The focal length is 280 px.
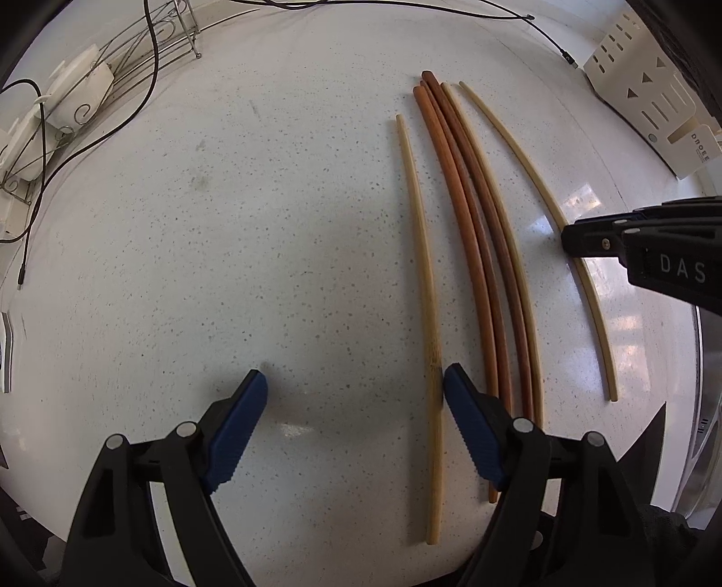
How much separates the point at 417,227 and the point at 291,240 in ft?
0.202

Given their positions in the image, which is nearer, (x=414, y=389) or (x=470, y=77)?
(x=414, y=389)

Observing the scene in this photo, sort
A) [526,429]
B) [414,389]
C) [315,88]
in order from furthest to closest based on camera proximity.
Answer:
[315,88], [414,389], [526,429]

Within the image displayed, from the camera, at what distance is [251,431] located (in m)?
0.092

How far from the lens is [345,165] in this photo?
0.135m

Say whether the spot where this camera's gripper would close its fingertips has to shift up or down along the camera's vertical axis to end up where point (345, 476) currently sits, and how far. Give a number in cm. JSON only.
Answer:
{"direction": "down", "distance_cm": 4.9}

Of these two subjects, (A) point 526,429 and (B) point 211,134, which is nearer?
(A) point 526,429

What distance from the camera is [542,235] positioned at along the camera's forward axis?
0.130 meters

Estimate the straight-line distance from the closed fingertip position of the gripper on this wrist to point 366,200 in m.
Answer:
0.086

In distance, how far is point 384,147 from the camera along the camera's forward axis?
0.447 feet

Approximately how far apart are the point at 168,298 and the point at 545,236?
21.4cm

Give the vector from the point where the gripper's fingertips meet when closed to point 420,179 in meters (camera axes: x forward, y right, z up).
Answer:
(0.003, 0.034, 0.100)

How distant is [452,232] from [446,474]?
122 millimetres

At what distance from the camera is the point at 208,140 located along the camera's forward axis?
139mm

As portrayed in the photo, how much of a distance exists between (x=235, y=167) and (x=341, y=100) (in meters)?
0.078

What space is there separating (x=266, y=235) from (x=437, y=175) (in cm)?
9.5

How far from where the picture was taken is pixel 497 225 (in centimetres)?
12.6

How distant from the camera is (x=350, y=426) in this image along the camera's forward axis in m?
0.119

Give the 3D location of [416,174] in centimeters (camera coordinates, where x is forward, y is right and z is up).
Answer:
(13.4, 3.2, 6.8)

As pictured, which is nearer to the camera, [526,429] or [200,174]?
[526,429]

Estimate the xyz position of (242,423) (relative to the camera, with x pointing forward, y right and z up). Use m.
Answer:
(0.085, -0.040, -0.042)

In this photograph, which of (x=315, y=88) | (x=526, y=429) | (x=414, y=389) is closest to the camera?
(x=526, y=429)

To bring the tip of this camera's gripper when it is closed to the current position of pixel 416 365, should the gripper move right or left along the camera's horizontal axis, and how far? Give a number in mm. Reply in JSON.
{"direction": "right", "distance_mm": 27}

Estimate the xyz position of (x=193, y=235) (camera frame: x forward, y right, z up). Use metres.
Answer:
(0.130, -0.090, 0.037)

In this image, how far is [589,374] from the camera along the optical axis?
120 mm

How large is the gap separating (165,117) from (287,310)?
19.5cm

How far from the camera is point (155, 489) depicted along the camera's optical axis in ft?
0.365
